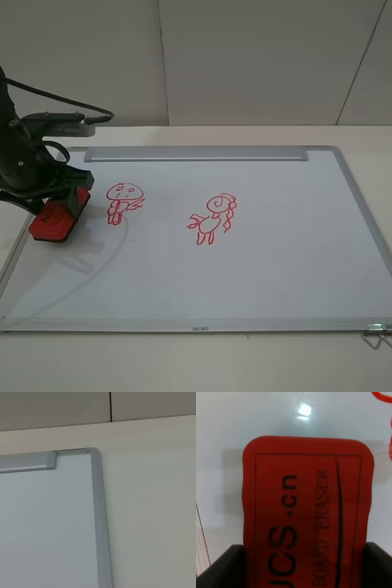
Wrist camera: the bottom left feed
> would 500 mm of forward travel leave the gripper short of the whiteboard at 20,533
No
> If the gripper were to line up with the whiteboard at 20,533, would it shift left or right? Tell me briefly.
Left, as far as I can tell.
